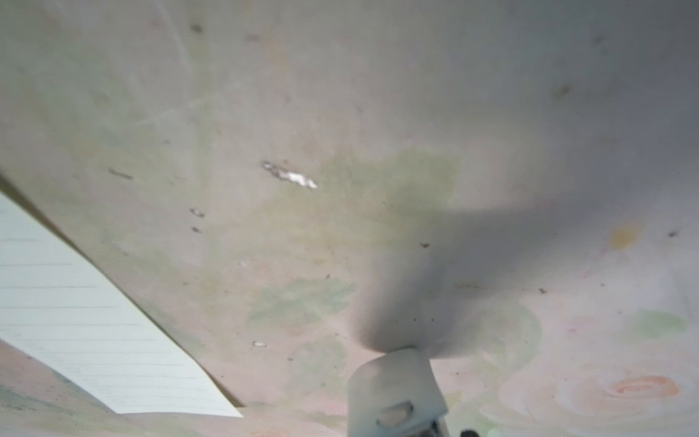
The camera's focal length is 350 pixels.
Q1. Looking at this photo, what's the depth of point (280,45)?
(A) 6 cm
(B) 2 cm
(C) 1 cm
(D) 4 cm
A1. A

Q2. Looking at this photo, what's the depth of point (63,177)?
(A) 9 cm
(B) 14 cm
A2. A

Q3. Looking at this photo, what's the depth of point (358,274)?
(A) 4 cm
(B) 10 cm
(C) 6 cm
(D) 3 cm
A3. B

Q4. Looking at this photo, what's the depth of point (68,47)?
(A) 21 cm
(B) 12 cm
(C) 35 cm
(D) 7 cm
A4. D

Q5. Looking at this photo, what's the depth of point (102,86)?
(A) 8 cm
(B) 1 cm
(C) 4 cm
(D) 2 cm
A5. A

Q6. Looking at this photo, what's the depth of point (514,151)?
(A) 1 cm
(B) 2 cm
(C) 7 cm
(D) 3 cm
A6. C

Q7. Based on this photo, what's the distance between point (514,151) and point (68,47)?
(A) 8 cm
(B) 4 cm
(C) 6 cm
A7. A

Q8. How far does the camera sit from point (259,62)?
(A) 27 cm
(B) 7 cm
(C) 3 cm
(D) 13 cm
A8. B

